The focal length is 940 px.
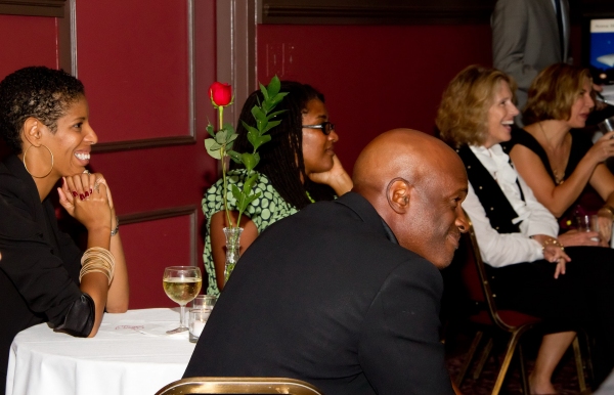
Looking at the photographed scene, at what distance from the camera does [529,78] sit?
5.37m

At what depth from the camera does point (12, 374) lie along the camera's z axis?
236 centimetres

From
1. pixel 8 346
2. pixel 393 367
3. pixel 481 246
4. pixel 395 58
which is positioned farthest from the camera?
pixel 395 58

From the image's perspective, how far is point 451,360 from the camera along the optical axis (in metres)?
4.58

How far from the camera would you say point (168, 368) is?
2.20m

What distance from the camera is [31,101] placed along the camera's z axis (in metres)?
2.80

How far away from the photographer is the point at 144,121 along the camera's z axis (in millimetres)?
4184

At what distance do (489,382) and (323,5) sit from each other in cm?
210

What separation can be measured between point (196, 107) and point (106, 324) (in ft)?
6.54

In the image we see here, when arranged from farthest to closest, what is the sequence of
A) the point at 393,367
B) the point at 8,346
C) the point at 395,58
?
the point at 395,58, the point at 8,346, the point at 393,367

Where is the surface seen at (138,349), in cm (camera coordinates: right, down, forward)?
(-42, 38, 232)

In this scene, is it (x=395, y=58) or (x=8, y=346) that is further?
(x=395, y=58)

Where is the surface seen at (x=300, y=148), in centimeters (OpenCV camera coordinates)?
(-2, -17, 336)

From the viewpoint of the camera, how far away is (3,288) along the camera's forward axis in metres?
2.55

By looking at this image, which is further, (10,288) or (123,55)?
(123,55)

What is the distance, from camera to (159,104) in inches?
167

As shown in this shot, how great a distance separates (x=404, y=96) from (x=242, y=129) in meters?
2.37

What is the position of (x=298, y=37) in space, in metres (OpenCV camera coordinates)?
(-0.04, -0.82, 4.80)

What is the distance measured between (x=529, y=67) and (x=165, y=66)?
2272mm

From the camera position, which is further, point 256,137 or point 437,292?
point 256,137

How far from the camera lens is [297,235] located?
178cm

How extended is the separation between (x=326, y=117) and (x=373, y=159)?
5.08 feet

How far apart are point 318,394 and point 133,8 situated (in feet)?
9.12
